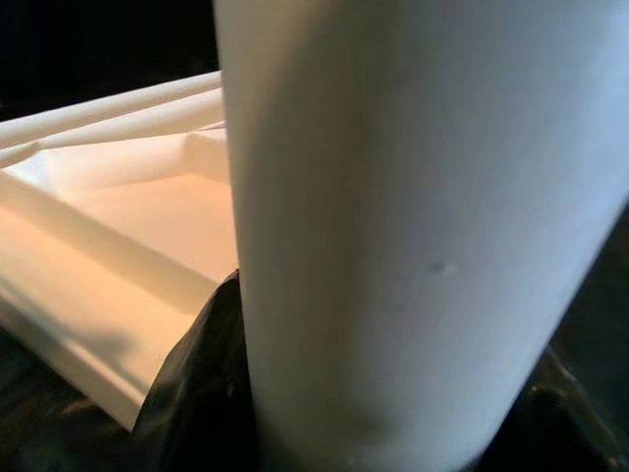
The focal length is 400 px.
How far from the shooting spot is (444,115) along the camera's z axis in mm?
41

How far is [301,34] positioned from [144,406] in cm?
5.6

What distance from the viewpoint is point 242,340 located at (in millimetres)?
64

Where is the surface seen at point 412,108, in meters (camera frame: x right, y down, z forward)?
(0.010, -0.013, 0.041)

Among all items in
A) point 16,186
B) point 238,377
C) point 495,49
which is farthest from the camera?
point 16,186

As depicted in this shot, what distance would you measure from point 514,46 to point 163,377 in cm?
6.4

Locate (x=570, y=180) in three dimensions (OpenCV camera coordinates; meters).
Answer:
(0.030, -0.006, 0.045)

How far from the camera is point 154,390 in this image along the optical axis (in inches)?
2.39

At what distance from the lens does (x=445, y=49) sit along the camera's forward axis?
0.039 meters

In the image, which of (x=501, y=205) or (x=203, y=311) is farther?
(x=203, y=311)

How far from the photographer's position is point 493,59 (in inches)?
1.53

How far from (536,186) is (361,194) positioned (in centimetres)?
2.0

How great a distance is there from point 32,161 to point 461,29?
0.287 metres

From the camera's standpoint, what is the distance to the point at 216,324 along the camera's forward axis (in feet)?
0.217

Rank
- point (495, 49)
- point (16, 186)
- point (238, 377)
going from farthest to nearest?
1. point (16, 186)
2. point (238, 377)
3. point (495, 49)

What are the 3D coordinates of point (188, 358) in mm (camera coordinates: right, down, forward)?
(-20, 20, 62)

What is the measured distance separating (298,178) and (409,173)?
0.53 inches

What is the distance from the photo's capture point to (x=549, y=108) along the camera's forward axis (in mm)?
41

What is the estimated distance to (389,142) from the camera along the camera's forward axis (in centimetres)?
4.3

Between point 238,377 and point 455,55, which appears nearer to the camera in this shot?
point 455,55

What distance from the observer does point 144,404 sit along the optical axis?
6.0 centimetres

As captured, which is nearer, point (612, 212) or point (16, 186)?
point (612, 212)
